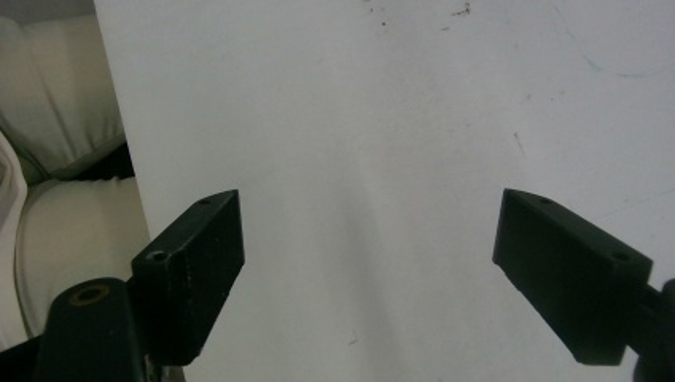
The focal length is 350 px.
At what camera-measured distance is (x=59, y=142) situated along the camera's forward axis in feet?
1.311

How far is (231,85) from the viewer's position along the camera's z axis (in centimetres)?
23.0

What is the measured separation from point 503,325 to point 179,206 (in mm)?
209

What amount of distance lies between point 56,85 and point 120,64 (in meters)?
0.211

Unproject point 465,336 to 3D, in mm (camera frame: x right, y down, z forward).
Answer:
(75, 84, 199)

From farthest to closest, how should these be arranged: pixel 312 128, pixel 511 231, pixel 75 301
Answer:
pixel 312 128 → pixel 511 231 → pixel 75 301

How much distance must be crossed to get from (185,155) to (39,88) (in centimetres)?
28.2

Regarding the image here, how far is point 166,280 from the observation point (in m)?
0.067

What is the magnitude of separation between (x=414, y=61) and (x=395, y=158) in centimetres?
6.7

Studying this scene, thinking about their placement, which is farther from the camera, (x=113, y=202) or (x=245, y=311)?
(x=113, y=202)

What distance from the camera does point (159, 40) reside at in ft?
0.782

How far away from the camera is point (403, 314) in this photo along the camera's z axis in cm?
20.2

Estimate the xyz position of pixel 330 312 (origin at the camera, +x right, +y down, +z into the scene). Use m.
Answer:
(-0.003, 0.072, 0.204)

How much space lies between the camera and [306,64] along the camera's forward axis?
0.754 ft

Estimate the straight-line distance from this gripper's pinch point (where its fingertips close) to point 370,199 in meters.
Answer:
0.102

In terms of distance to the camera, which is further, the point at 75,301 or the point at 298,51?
the point at 298,51

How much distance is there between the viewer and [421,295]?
203 mm

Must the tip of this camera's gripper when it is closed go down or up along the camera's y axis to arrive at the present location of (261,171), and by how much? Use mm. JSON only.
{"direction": "up", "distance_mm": 21}

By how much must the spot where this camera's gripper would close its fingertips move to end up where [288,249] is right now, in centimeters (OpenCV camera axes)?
(-3.8, 2.7, 9.8)

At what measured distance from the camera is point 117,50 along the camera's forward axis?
0.239 m

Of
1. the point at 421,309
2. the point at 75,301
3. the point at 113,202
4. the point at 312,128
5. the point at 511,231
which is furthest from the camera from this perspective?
the point at 113,202

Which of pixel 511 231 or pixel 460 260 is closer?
pixel 511 231

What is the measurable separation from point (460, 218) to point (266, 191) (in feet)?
0.395

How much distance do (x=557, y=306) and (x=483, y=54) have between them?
193 millimetres

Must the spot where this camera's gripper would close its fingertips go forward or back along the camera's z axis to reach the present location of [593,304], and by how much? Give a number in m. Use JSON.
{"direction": "back", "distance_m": 0.043}

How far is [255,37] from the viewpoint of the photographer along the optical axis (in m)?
0.235

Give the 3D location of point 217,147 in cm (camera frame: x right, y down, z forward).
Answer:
(-7.7, -2.9, 22.3)
